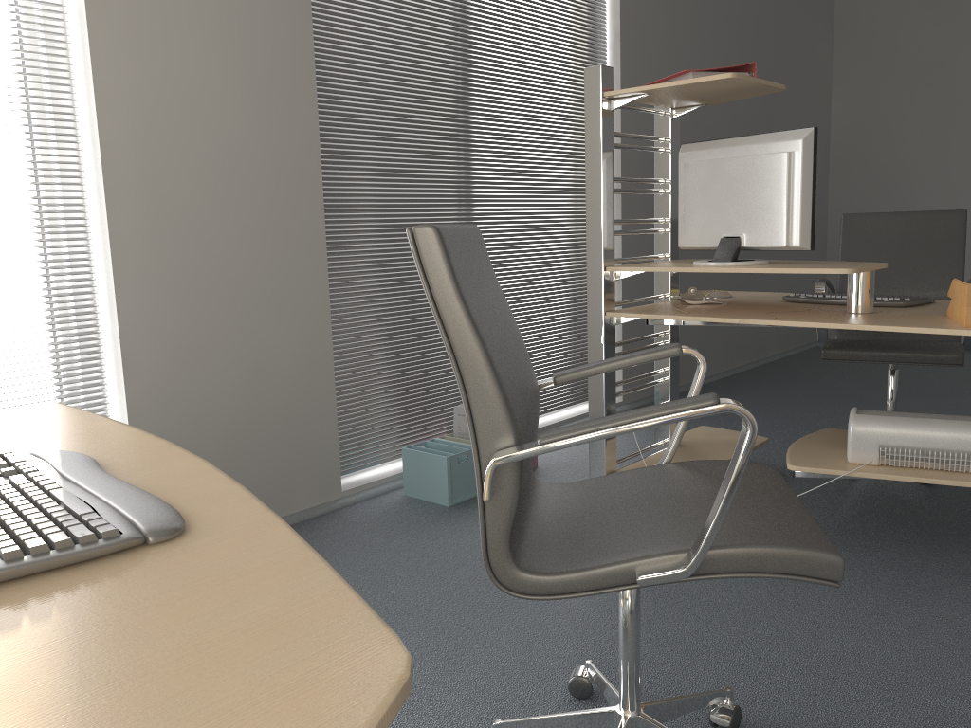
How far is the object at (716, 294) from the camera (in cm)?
337.5
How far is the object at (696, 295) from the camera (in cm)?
321.7
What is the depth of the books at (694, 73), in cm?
288.5
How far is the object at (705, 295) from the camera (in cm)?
311.1
